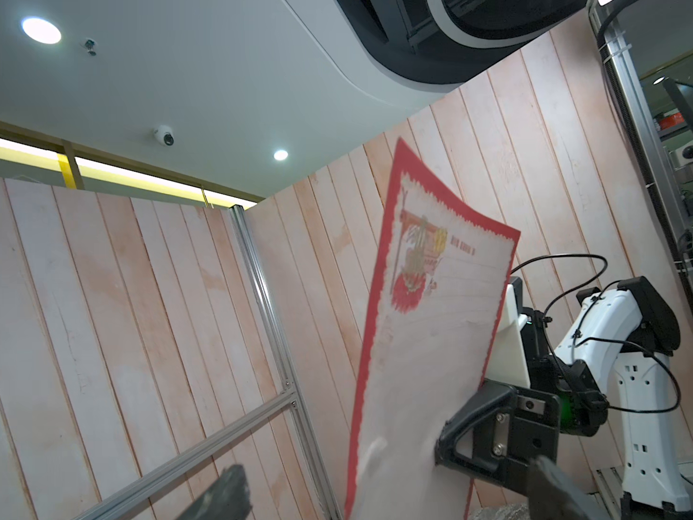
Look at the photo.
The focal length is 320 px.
For a straight-on approach to the red-bordered pink sheet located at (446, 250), shift the end effector 25 millimeters right and 40 millimeters up.
From the lens, the red-bordered pink sheet is about 138 millimeters away.
